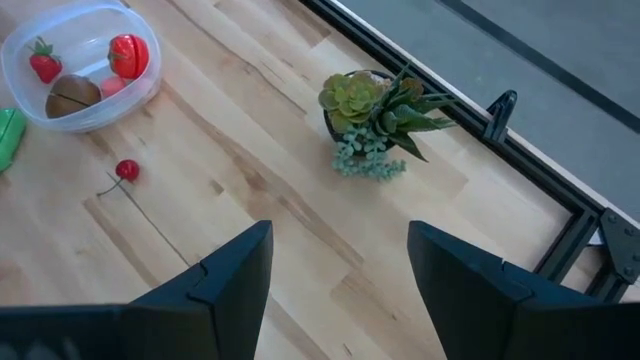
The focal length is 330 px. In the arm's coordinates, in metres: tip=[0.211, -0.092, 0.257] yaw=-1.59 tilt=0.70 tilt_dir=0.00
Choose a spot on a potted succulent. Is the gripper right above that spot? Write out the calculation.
Potted succulent: at (378, 110)
Where the gripper would land: (332, 278)
Offset right in the image ≈ 0.047 m
Offset up in the image ≈ 0.159 m
Image right, in the arm's axes = (cos(yaw), sin(yaw)) = (cos(-1.59), sin(-1.59)) = (-0.019, -1.000)
Image up, in the arm's axes = (-sin(yaw), cos(yaw)) = (1.000, -0.019)
Move = offset right × image right + offset up × image up = 0.047 × (-0.019, -1.000) + 0.159 × (1.000, -0.019) = (0.158, -0.050) m
Goal = tip + move = (0.211, -0.092) + (0.158, -0.050) = (0.369, -0.142) m
Distance to move = √(0.158² + (-0.050)²) = 0.166 m
Lined up (within 0.02 m)? 0.166 ≥ 0.02, so no
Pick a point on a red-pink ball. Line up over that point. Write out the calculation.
Red-pink ball: at (112, 86)
Where the gripper would land: (332, 278)
Offset right in the image ≈ -0.269 m
Offset up in the image ≈ 0.226 m
Image right, in the arm's axes = (cos(yaw), sin(yaw)) = (cos(-1.59), sin(-1.59)) = (-0.019, -1.000)
Image up, in the arm's axes = (-sin(yaw), cos(yaw)) = (1.000, -0.019)
Move = offset right × image right + offset up × image up = -0.269 × (-0.019, -1.000) + 0.226 × (1.000, -0.019) = (0.231, 0.265) m
Goal = tip + move = (0.211, -0.092) + (0.231, 0.265) = (0.442, 0.173) m
Distance to move = √(0.231² + 0.265²) = 0.352 m
Lined up before the move (within 0.02 m)? 0.352 ≥ 0.02, so no
